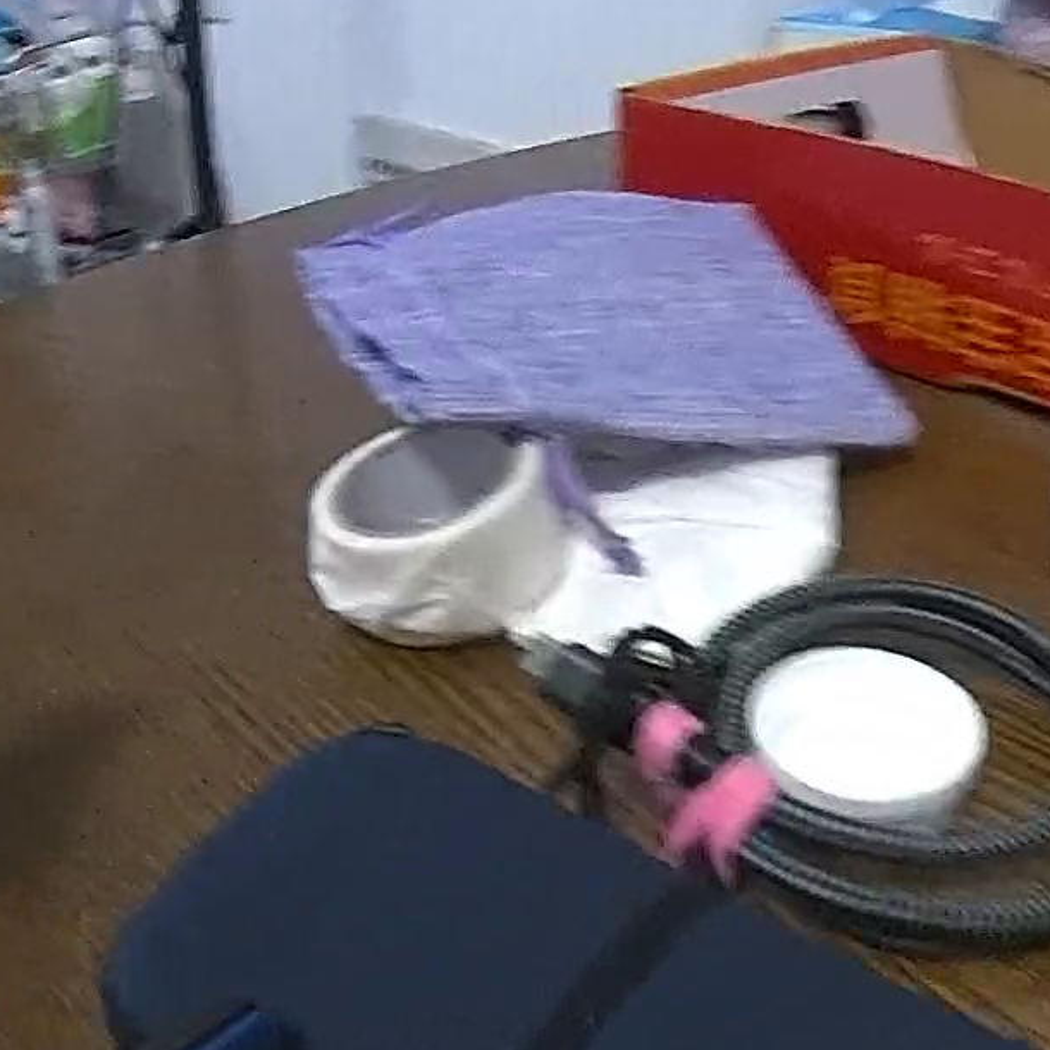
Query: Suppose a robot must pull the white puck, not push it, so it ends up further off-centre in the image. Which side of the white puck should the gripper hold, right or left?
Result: Right.
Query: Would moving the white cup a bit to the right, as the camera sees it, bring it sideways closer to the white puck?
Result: Yes.
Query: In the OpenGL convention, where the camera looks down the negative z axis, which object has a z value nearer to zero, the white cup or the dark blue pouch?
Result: The dark blue pouch.
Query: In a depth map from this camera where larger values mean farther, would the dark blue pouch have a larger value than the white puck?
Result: No.
